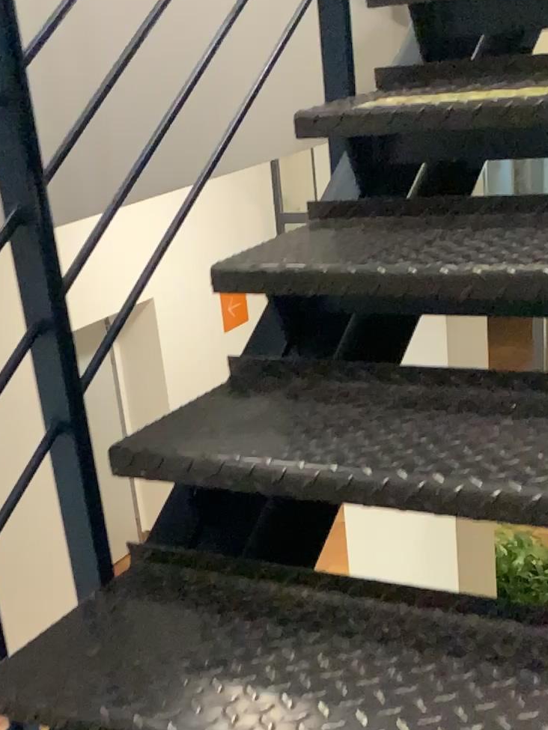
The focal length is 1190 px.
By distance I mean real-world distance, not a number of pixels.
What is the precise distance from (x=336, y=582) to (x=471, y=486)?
0.26 meters

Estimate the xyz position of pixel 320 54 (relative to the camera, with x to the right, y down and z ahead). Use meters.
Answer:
(0.08, -0.55, 2.19)

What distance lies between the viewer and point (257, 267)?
5.45 ft

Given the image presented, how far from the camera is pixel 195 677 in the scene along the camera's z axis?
128 centimetres

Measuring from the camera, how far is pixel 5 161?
1460mm

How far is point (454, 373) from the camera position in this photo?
164 centimetres

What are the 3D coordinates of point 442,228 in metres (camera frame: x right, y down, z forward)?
(0.24, -0.19, 1.71)

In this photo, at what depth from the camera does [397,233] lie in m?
1.71

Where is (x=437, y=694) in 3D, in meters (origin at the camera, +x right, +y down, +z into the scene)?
(0.17, 0.34, 1.20)

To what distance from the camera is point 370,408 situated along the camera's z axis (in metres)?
1.55

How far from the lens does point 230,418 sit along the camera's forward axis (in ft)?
5.12

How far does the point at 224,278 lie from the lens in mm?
1679

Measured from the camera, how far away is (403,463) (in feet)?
4.46
